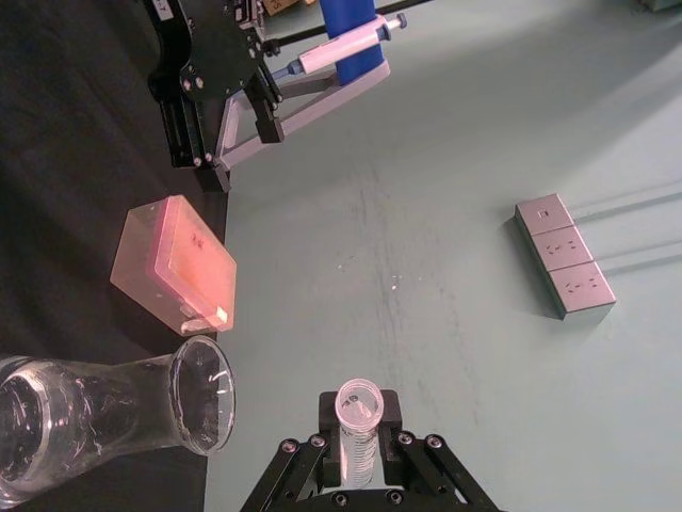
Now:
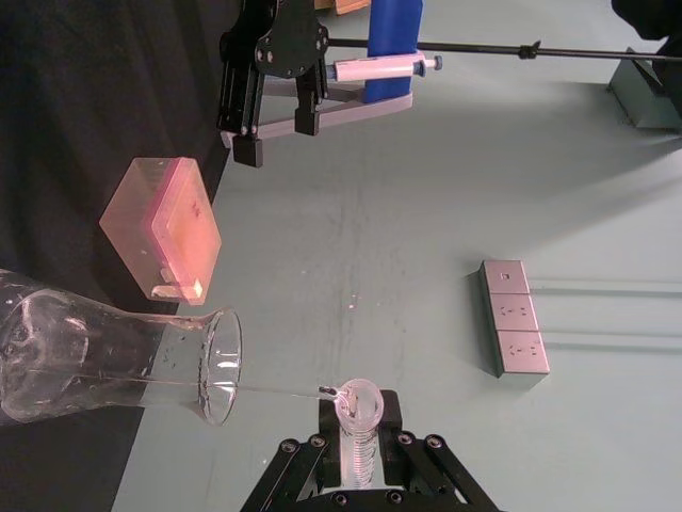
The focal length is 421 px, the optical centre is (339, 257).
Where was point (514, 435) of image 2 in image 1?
[594, 374]
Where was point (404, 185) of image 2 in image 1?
[416, 152]
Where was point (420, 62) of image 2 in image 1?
[382, 26]
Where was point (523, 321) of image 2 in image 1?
[574, 255]
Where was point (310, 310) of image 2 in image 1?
[355, 302]
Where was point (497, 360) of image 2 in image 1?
[556, 301]
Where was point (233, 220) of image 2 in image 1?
[261, 235]
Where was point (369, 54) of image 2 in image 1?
[330, 37]
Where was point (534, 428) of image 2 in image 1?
[614, 362]
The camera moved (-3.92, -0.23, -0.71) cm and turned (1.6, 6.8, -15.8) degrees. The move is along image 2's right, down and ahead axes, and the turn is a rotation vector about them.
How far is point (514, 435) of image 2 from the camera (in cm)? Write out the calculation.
Same point in image 1: (594, 374)
Lens distortion: small
Without the rotation = (594, 374) rotated by (-1.6, -6.8, 15.8) degrees = (493, 435)
Disparity in x = 493 − 514 = -21 px
Pixels from centre = 493 − 339 = 154 px
Depth = (focal length × move right − pixels from centre × move ahead) ÷ disparity = (421 × (-3.92) − 154 × (-0.71)) ÷ (-21) = (-1650.32 − (-109.34)) ÷ (-21) = -1540.98 ÷ (-21) = 73.4 cm
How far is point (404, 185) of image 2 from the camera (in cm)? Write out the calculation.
Same point in image 1: (416, 152)
Lens distortion: small
Without the rotation = (416, 152) rotated by (-1.6, -6.8, 15.8) degrees = (389, 184)
Disparity in x = 389 − 404 = -15 px
Pixels from centre = 389 − 339 = 50 px
Depth = (focal length × move right − pixels from centre × move ahead) ÷ disparity = (421 × (-3.92) − 50 × (-0.71)) ÷ (-15) = (-1650.32 − (-35.5)) ÷ (-15) = -1614.82 ÷ (-15) = 107.7 cm
